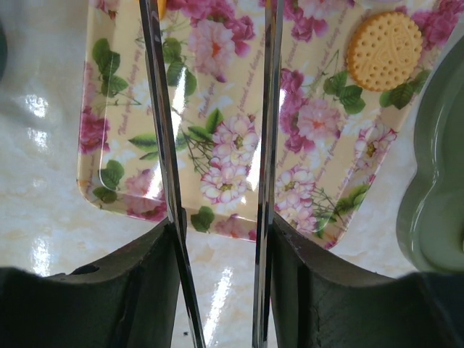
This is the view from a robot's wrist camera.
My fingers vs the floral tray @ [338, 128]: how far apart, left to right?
right: 0.084 m
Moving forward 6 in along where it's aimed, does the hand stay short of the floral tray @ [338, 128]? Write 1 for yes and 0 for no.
0
